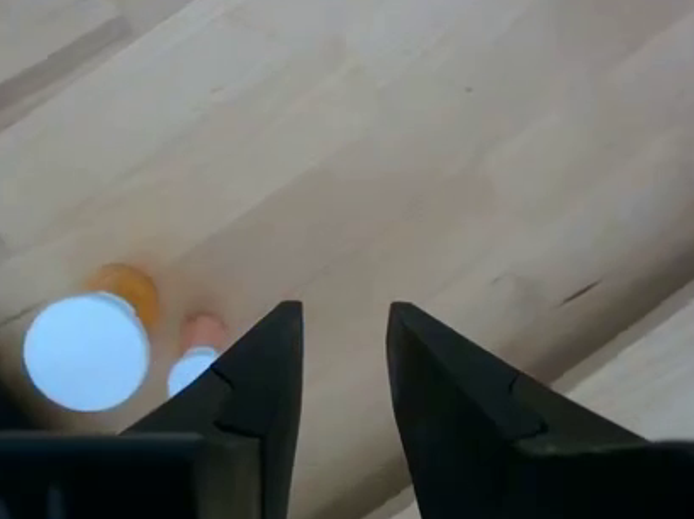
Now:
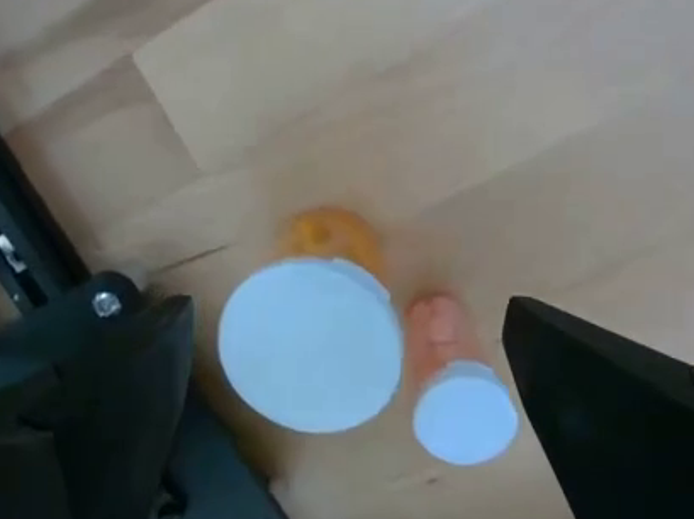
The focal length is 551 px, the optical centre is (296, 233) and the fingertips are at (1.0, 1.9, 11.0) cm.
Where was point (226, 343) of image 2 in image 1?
[30, 360]
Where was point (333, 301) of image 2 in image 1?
[97, 322]
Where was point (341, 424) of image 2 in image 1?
[109, 404]
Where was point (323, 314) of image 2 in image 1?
[92, 330]
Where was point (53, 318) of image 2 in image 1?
out of view
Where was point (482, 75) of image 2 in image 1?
[208, 159]
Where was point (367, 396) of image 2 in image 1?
[127, 378]
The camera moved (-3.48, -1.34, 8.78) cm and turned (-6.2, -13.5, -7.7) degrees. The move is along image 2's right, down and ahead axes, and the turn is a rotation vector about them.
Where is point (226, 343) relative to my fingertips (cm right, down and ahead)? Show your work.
Same point in image 1: (30, 360)
Lens distortion: small
Without the rotation = (30, 360) rotated by (6.2, 13.5, 7.7) degrees = (170, 266)
Disparity in y = 266 − 343 = -77 px
Pixels from centre = 266 − 233 = 33 px
Depth = (focal length × move down − pixels from centre × move ahead) ÷ disparity = (551 × (-1.34) − 33 × 8.78) ÷ (-77) = (-738.34 − 289.74) ÷ (-77) = -1028.08 ÷ (-77) = 13.4 cm
Right of the camera = (x − centre x) × depth ÷ focal length = (226 − 296) × 13.4 ÷ 551 = -1.7 cm
Down from the camera = (y − centre y) × depth ÷ focal length = (343 − 233) × 13.4 ÷ 551 = 2.7 cm
Offset = (right, down, depth) − fingertips = (-1.7, 2.7, 13.4) − (1.0, 1.9, 11.0) = (-2.7, 0.8, 2.4) cm
Between the fingers? no
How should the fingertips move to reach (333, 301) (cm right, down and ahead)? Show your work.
Same point in image 1: (97, 322)
Lens distortion: small
Without the rotation = (97, 322) rotated by (6.2, 13.5, 7.7) degrees = (230, 241)
Disparity in x = 230 − 333 = -103 px
Pixels from centre = 230 − 296 = -66 px
Depth = (focal length × move right − pixels from centre × move ahead) ÷ disparity = (551 × (-3.48) − (-66) × 8.78) ÷ (-103) = (-1917.48 − (-579.48)) ÷ (-103) = -1338 ÷ (-103) = 13.0 cm
Right of the camera = (x − centre x) × depth ÷ focal length = (333 − 296) × 13.0 ÷ 551 = 0.9 cm
Down from the camera = (y − centre y) × depth ÷ focal length = (301 − 233) × 13.0 ÷ 551 = 1.6 cm
Offset = (right, down, depth) − fingertips = (0.9, 1.6, 13.0) − (1.0, 1.9, 11.0) = (-0.1, -0.3, 2.0) cm
Between the fingers? no
